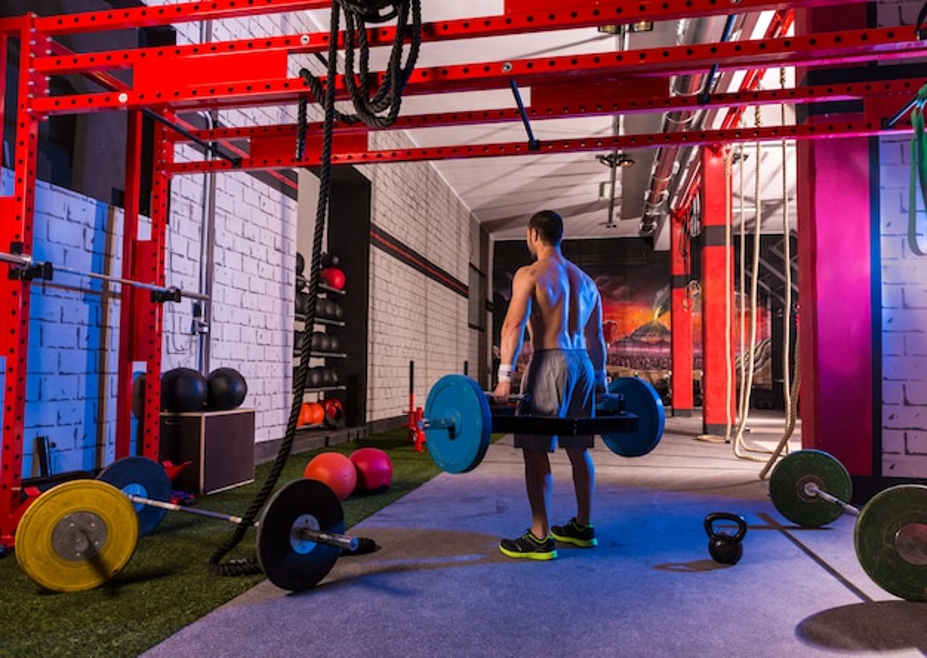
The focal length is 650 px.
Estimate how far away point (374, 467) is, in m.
4.04
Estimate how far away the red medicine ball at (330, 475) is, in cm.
368.4
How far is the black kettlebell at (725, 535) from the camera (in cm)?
263.9
